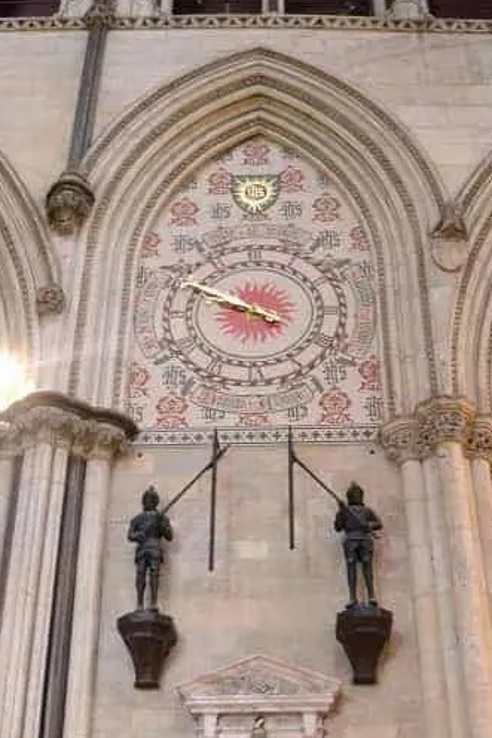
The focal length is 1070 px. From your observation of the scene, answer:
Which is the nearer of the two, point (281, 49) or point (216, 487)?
point (216, 487)

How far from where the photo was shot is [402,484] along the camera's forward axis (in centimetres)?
875

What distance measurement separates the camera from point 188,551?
862 centimetres

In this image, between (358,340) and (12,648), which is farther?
(358,340)

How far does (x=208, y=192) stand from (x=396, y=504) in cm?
394

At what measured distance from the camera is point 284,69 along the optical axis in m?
11.3

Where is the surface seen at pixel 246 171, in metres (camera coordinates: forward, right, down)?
(11.05, 0.00, -2.00)

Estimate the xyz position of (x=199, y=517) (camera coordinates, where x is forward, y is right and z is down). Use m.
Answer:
(8.79, -0.38, 1.23)

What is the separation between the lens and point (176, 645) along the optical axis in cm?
812

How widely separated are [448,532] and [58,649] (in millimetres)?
3097

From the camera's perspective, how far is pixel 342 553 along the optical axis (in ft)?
27.9

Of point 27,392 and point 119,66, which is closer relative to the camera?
point 27,392

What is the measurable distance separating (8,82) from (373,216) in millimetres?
4062

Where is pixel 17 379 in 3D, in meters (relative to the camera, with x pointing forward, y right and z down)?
(9.33, -1.97, 0.10)

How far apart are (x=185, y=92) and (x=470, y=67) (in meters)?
2.97

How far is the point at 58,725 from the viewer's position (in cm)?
763

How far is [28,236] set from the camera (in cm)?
1008

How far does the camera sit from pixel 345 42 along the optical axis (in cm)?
1160

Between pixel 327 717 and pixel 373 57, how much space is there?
6923 mm

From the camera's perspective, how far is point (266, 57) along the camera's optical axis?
1141cm

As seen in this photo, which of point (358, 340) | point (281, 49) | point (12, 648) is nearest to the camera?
point (12, 648)

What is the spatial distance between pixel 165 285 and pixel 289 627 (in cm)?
361

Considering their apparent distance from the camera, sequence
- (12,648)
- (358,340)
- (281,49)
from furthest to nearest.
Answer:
1. (281,49)
2. (358,340)
3. (12,648)
